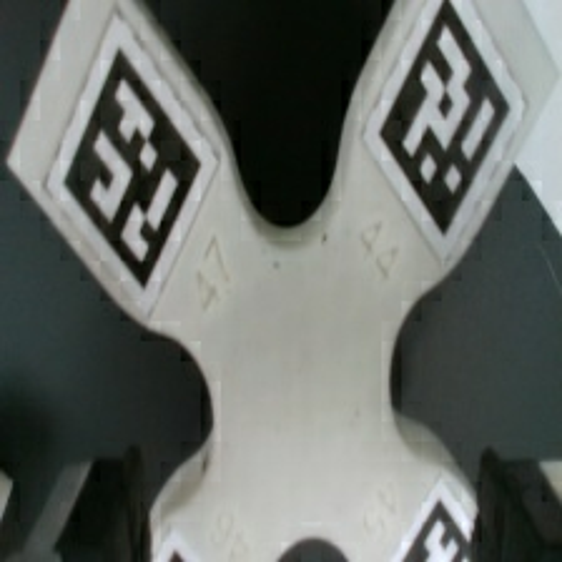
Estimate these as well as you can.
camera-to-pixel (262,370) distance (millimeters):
89
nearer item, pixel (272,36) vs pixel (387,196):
pixel (387,196)
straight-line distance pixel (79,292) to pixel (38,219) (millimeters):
17
